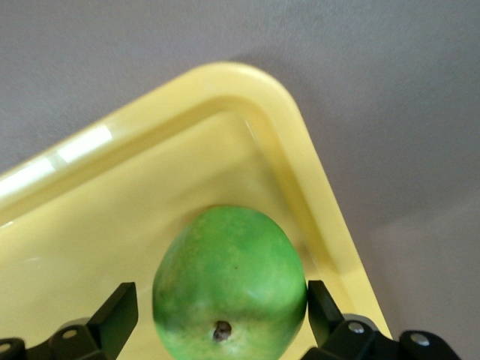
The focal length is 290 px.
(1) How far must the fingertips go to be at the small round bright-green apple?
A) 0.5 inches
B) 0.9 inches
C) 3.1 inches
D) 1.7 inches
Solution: D
